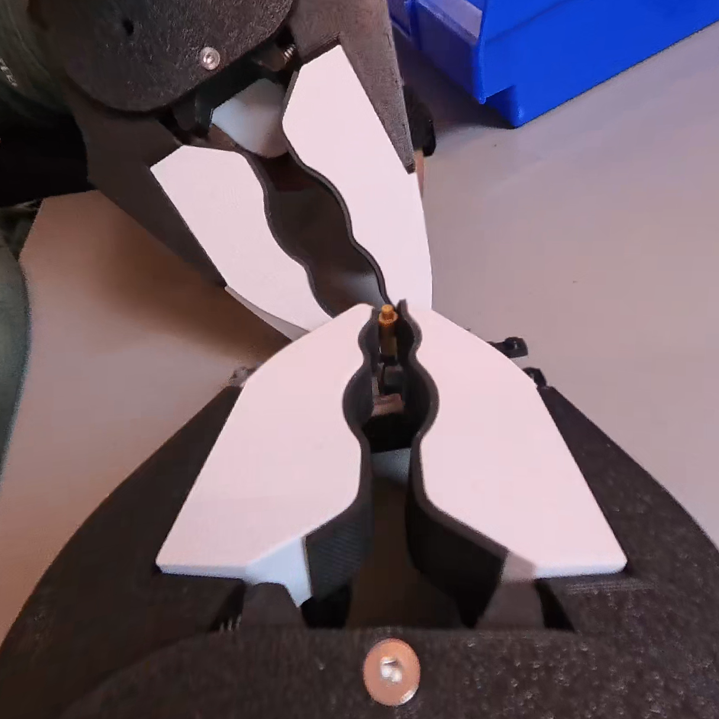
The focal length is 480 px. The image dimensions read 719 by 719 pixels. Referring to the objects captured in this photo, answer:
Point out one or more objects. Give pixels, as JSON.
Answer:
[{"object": "small gold pin", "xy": [387, 320]}]

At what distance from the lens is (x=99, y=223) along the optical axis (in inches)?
11.33

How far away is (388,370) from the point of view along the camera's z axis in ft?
0.485

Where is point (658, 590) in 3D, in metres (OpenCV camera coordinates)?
(0.038, 0.029, 0.060)

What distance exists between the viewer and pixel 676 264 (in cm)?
16.1

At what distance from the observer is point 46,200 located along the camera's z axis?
1.046ft

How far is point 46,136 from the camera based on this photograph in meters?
0.317

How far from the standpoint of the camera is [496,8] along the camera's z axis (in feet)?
0.533

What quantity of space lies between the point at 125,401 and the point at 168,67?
137mm

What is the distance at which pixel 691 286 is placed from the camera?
156 mm

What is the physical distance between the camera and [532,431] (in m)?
0.083

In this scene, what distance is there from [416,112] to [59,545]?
0.683 feet

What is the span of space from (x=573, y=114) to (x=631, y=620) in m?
0.221

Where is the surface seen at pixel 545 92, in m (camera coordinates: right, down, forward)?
(0.085, -0.122, 0.204)
